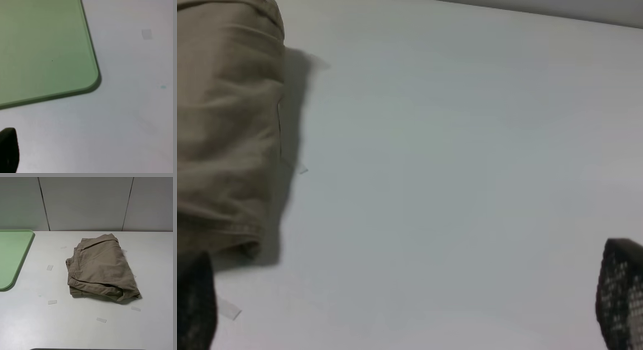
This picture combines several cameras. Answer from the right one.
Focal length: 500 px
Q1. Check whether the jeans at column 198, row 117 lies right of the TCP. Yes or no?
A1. no

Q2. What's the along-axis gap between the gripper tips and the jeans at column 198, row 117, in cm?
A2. 26.7 centimetres more.

